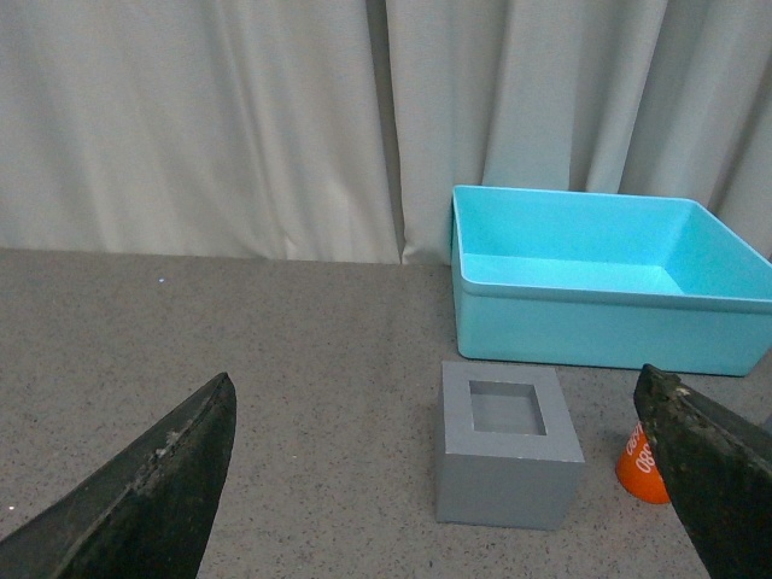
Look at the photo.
Does the right half of the photo contain less or more of the small orange cylinder at pixel column 636, row 452 than the left half?
A: less B: more
=> B
If a scanner read the photo column by column starting from the right, which would it reach first: the small orange cylinder at pixel column 636, row 452 or the square-recessed cube at pixel column 510, row 458?
A: the small orange cylinder B: the square-recessed cube
=> A
With x growing to the right, is centre_x minus the square-recessed cube at pixel column 510, row 458's x less than zero?
A: no B: yes
=> B
